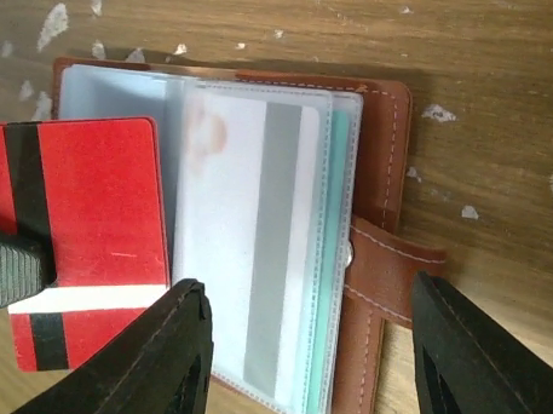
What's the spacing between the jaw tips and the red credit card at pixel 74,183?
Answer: From the fingertips, the distance to the red credit card at pixel 74,183 comes to 3.9 in.
